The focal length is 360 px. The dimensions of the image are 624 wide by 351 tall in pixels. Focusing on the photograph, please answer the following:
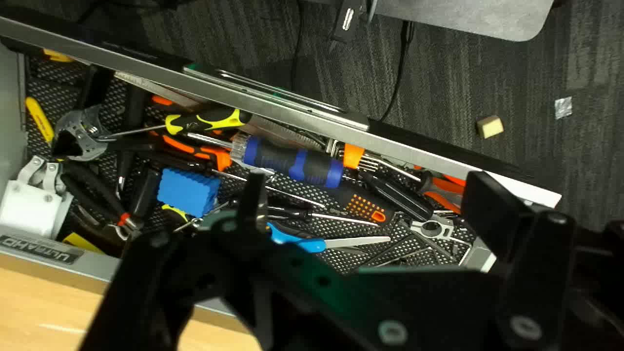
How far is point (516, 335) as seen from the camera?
0.07 meters

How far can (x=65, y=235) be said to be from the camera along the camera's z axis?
0.47 metres

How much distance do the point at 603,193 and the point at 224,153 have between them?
56.93 inches

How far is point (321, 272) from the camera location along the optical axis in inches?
3.34

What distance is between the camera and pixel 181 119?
40.0cm

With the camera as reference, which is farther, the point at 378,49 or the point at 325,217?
the point at 378,49

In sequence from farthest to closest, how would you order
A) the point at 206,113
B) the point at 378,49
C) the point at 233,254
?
1. the point at 378,49
2. the point at 206,113
3. the point at 233,254

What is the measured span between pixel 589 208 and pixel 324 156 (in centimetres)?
136.2

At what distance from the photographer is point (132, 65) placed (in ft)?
1.21

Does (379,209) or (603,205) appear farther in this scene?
(603,205)

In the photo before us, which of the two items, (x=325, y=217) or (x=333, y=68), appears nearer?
(x=325, y=217)

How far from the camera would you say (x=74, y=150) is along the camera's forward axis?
1.384 ft

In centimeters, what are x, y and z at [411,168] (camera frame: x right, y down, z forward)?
(11.4, -0.9, 41.1)

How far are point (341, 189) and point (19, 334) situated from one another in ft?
1.43

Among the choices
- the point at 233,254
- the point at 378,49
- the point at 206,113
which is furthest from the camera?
the point at 378,49

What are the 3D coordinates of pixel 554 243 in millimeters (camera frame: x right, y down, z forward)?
(64, 17, 95)

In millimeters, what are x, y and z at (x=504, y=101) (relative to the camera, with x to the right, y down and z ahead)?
(664, -262, 1238)

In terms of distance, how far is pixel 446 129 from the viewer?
1300 millimetres

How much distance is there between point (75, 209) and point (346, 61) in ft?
3.18

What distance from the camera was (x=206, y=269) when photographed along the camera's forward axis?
10.0 centimetres

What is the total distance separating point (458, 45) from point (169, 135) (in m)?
1.07

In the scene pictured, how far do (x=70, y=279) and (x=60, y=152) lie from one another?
14.9 cm

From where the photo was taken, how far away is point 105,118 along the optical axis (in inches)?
16.96
